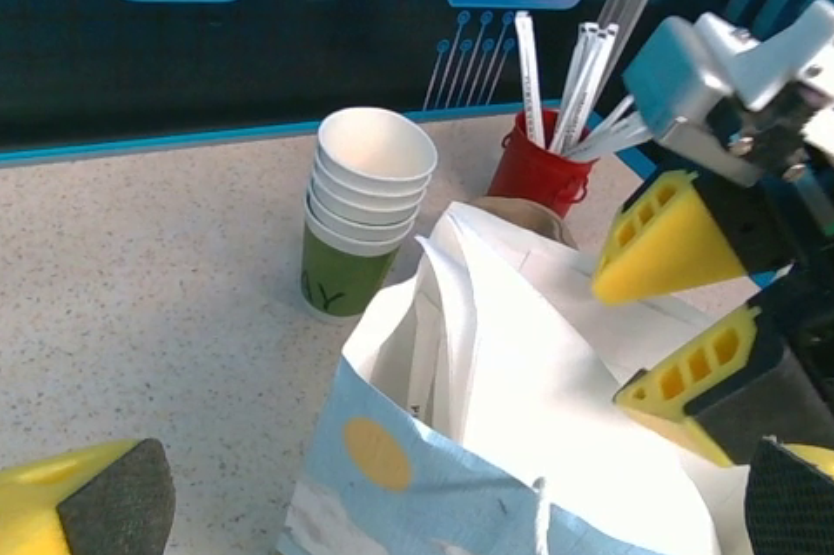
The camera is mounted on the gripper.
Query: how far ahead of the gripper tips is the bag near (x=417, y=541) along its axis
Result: That'd be 10.1 cm.
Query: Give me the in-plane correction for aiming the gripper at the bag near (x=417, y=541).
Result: Shift it 1.5 cm to the left and 14.3 cm down.
